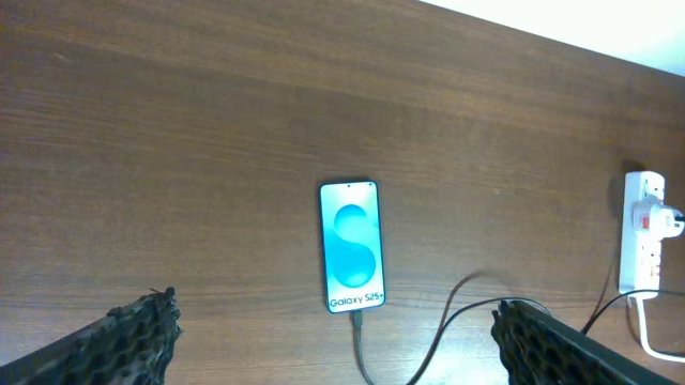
Question: Fingertips to the phone at (x=348, y=199), what's the distance?
Answer: About 33.3 cm straight-line.

